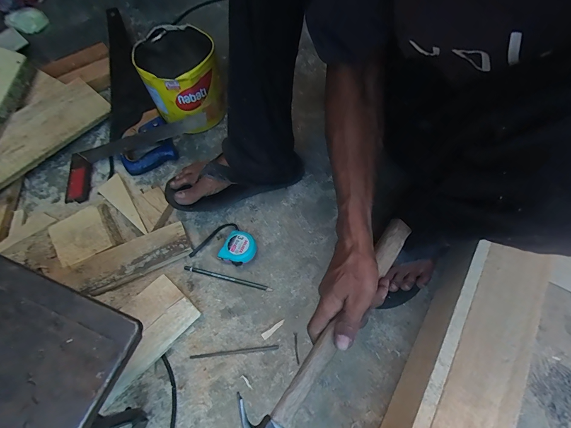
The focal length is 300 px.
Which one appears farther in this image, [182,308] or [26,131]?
[26,131]

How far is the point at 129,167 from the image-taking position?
60.3 centimetres

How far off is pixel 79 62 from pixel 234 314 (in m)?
0.67

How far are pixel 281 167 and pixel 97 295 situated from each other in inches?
14.83

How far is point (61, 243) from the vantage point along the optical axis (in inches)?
20.32

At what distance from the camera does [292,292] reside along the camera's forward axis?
52.5 cm

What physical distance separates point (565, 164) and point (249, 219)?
0.48 m

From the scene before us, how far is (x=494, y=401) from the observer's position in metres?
0.37

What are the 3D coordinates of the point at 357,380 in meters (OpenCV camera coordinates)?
(0.113, 0.261, 0.468)

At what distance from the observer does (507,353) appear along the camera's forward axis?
15.61 inches

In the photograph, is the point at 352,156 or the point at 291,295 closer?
the point at 352,156

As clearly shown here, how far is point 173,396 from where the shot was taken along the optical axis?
17.64 inches

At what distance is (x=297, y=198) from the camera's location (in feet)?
1.99

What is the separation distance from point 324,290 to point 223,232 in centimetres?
27.4

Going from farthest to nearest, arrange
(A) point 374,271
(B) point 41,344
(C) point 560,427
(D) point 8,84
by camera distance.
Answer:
1. (D) point 8,84
2. (C) point 560,427
3. (A) point 374,271
4. (B) point 41,344

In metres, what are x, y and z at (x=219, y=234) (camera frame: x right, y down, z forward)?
(-0.125, 0.038, 0.567)

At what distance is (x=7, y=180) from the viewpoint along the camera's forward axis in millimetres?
549

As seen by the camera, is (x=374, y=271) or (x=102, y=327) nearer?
(x=102, y=327)

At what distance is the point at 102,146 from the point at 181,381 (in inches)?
19.20

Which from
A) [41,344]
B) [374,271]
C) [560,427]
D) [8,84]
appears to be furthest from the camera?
[8,84]

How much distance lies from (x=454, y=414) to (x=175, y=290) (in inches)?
16.77

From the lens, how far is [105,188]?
57.7 cm

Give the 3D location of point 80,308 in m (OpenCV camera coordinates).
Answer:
(-0.188, 0.087, 0.274)
